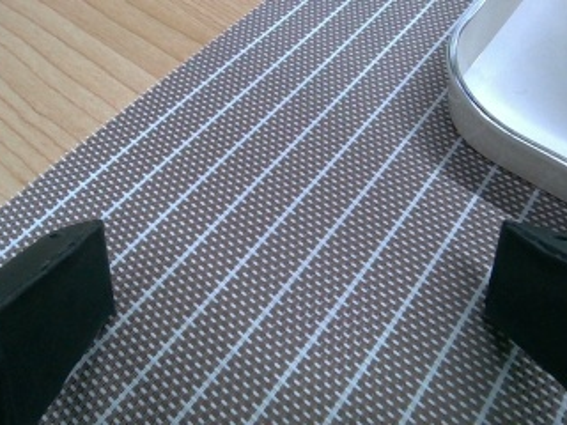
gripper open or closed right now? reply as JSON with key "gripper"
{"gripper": "open"}
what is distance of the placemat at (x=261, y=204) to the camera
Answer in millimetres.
108 millimetres
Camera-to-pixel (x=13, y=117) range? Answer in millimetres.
120 millimetres
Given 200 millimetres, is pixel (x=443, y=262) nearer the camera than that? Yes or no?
yes
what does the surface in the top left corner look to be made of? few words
wood, or a wood-look laminate
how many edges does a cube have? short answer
12 edges
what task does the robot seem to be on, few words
unclear, maybe reaching for something on the table
